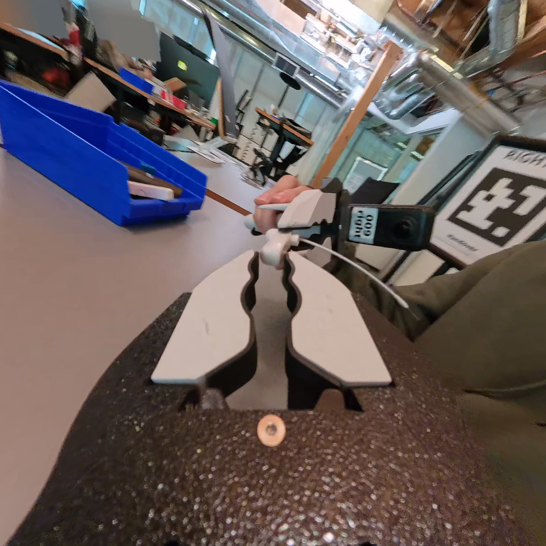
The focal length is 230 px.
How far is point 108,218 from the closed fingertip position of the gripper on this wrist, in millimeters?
372

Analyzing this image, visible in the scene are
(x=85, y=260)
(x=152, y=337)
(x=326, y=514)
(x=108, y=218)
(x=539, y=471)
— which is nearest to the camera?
(x=326, y=514)

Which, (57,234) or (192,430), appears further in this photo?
(57,234)

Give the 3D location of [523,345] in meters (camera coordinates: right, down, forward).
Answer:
(0.285, 0.083, 0.261)

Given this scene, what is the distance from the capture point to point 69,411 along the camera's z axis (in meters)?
0.17

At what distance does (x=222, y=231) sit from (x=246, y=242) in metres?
0.07

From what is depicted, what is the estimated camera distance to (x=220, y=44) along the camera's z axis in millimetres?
1057

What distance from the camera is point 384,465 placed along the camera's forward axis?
44mm

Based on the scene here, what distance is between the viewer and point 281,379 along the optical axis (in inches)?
11.21

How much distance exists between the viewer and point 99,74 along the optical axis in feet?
8.64

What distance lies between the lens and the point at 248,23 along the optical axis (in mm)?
4841

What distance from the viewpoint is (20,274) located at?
0.772 ft

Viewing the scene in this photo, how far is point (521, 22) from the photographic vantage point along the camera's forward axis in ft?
6.53

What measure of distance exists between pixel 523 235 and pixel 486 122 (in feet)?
12.26

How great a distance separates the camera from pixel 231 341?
2.89 inches

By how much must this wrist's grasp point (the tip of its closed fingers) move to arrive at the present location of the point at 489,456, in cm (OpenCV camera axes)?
(19.6, 17.7, 6.4)

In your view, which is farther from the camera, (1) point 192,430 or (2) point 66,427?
(2) point 66,427

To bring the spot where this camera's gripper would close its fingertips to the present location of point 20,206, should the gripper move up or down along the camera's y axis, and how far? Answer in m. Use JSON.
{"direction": "up", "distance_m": 0.080}

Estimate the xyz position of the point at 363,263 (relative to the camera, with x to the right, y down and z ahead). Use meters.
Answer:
(1.700, -0.173, 4.286)

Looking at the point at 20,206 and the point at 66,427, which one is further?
the point at 20,206

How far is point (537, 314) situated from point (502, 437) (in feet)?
0.49

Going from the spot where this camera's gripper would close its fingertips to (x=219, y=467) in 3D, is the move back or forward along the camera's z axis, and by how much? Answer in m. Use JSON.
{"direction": "back", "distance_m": 0.099}

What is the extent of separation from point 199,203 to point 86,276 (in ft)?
0.99

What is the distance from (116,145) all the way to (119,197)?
304 millimetres

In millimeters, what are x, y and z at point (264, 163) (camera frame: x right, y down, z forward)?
(-53, -641, 1343)

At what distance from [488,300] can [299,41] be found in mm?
6457

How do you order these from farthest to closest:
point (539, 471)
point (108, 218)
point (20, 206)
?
1. point (108, 218)
2. point (20, 206)
3. point (539, 471)
